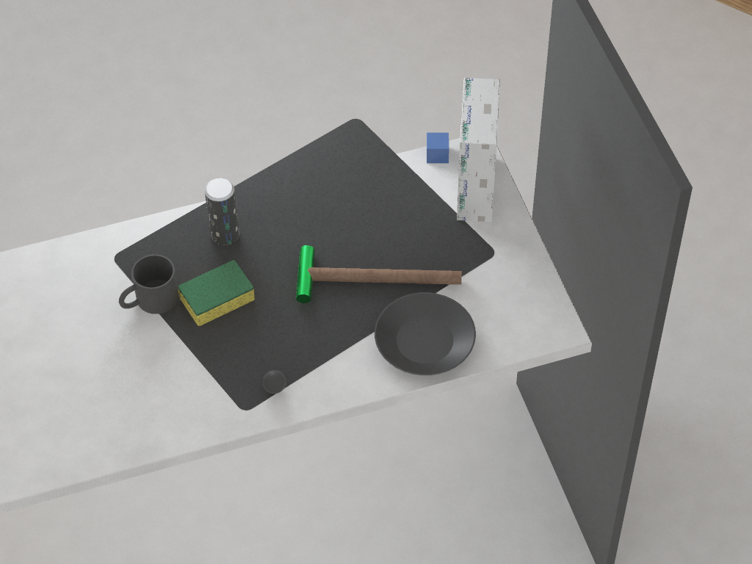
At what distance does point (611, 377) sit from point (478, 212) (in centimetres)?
44.7

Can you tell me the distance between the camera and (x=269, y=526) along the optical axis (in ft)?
12.76

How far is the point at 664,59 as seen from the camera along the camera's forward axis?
15.550 feet

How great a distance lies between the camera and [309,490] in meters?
3.94

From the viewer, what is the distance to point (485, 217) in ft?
10.44

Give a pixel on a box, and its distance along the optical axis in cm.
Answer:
(477,149), 303.6 cm

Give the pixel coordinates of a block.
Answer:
[437, 147]

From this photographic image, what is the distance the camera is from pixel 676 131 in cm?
458.2

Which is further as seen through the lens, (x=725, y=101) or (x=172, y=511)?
(x=725, y=101)

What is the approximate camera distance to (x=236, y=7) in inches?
192.17

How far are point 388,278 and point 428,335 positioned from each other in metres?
0.13

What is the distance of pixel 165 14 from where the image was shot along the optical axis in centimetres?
486.9

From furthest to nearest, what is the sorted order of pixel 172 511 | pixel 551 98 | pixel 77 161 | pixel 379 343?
pixel 77 161
pixel 172 511
pixel 551 98
pixel 379 343

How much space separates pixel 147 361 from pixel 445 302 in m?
0.53

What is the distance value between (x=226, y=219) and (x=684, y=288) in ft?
5.11

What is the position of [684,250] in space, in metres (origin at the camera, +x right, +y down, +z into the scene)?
(0.772, -0.078, 4.344)

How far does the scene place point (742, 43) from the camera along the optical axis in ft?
15.66

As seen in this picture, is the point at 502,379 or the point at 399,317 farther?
the point at 502,379

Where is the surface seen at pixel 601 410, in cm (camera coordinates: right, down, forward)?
(45.2, 25.8, 347.5)
